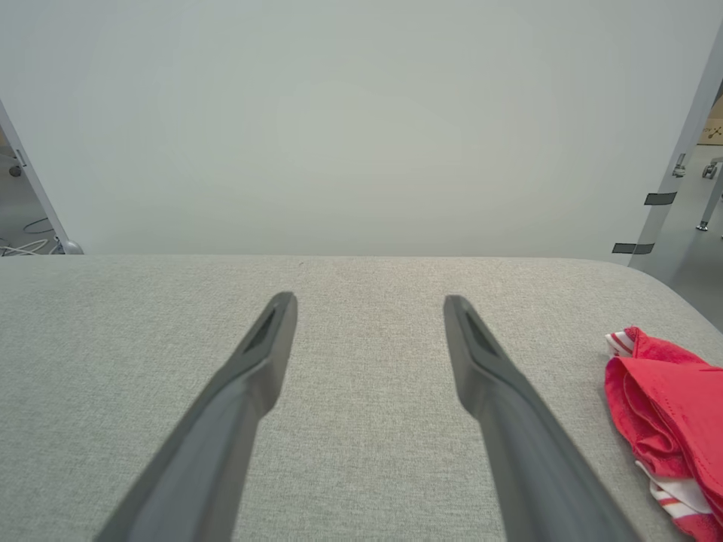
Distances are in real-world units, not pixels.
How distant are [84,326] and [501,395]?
434 mm

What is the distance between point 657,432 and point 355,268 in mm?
329

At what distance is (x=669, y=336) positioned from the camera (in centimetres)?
35.9

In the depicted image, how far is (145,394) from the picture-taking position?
29.9 centimetres

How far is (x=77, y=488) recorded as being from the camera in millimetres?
236

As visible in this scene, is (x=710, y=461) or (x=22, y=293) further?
(x=22, y=293)

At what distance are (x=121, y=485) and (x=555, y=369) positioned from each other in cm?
34.0

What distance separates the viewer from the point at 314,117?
603mm

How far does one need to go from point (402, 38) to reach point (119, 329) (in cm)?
51.9

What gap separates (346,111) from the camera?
1.935 feet

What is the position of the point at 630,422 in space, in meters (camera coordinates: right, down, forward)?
(0.192, 0.108, 0.261)

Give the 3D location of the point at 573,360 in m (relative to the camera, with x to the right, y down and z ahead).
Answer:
(0.186, 0.078, 0.326)

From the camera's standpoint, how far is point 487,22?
498 mm

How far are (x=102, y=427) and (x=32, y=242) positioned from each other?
5.414 feet

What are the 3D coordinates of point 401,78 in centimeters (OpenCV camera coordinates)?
(5.9, -28.9, 55.3)

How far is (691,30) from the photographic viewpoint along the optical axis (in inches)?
18.38

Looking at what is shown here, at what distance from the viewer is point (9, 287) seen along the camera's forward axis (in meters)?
0.449

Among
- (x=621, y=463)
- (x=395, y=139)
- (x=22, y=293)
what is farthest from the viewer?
(x=395, y=139)

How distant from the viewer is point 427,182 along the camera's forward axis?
638 mm

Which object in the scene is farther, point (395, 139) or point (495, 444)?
point (395, 139)

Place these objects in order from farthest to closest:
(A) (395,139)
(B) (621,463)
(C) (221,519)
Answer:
(A) (395,139) → (B) (621,463) → (C) (221,519)

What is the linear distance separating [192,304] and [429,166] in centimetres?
42.8

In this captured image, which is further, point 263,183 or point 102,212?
point 102,212
